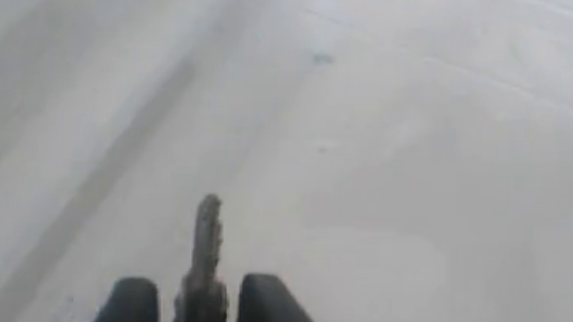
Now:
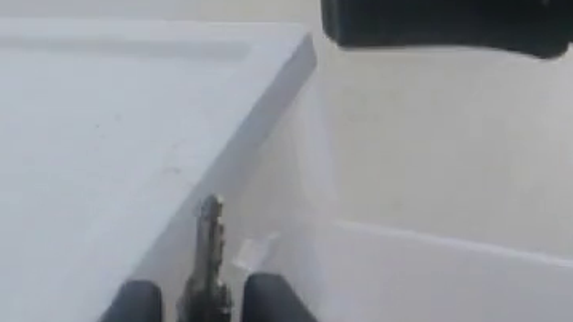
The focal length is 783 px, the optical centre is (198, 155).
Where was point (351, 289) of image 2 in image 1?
out of view
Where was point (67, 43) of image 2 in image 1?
out of view
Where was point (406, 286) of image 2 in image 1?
out of view
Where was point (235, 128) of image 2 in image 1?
out of view
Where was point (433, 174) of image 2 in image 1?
out of view
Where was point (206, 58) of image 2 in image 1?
out of view
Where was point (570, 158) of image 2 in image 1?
out of view
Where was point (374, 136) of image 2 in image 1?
out of view
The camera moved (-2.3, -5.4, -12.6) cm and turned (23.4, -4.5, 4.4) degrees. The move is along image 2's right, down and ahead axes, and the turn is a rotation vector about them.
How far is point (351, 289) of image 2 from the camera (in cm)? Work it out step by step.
Match in image 1: out of view, so can't triangulate
Depth by eye ≈ 51.8 cm
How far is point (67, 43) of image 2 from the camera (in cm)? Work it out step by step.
Match in image 1: out of view, so can't triangulate
Depth by eye ≈ 40.5 cm
